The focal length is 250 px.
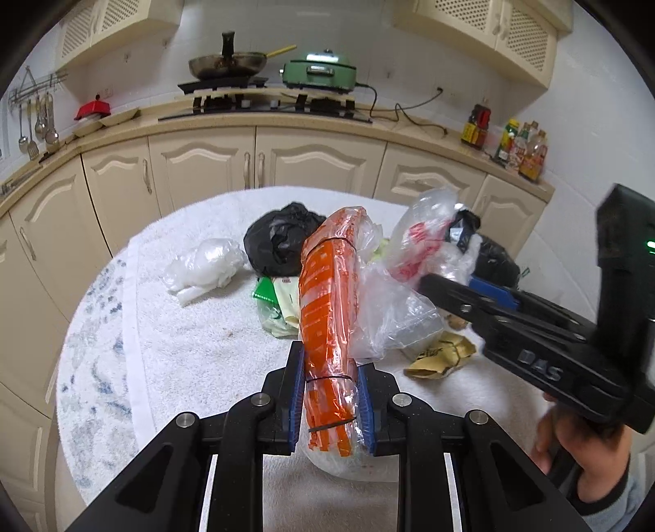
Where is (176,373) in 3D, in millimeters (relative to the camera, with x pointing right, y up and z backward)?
(-117, -68, -164)

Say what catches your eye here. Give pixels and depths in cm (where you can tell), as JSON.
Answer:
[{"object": "crumpled black bag", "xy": [283, 242]}, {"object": "orange-printed plastic bag", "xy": [328, 295]}, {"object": "pan", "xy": [227, 66]}, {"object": "white towel-covered round table", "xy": [197, 344], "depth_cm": 18.7}, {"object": "crumpled white plastic bag", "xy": [205, 266]}, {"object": "green cooker", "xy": [324, 72], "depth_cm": 56.9}]

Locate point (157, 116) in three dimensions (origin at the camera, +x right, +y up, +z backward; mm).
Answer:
(-707, 707, -698)

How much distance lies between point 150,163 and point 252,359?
879 millimetres

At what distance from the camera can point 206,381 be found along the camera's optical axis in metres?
0.17

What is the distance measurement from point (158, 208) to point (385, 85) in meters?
1.15

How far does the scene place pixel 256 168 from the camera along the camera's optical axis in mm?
735

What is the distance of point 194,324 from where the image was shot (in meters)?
0.20

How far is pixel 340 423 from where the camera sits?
97 millimetres

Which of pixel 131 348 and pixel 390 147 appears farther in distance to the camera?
pixel 390 147

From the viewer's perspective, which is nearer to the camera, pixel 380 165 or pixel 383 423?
pixel 383 423

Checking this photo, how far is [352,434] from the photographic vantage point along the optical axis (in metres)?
0.10

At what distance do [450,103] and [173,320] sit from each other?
1.45 meters

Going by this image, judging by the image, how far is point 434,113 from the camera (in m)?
0.99

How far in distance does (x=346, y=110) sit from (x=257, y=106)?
345 millimetres

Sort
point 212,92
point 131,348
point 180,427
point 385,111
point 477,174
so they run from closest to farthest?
point 180,427 → point 131,348 → point 212,92 → point 477,174 → point 385,111

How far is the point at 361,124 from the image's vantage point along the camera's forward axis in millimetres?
651

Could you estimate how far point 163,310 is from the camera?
0.663 ft
